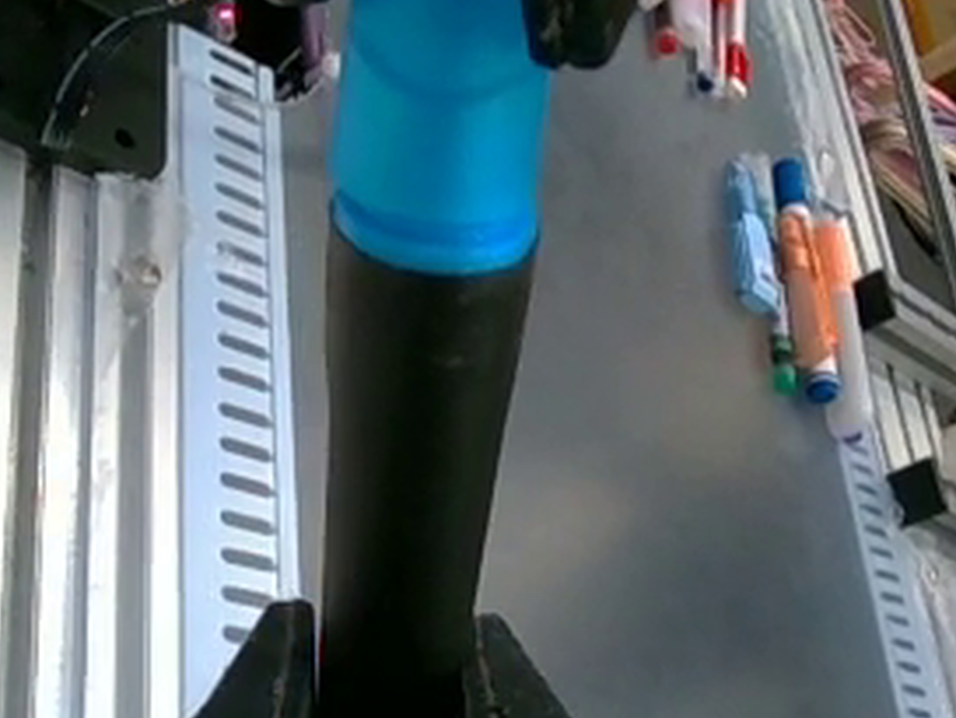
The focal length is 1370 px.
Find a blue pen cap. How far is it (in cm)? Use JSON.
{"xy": [446, 92], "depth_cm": 9.1}
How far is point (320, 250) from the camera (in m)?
0.447
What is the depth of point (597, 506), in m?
0.499
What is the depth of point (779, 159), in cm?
73.5
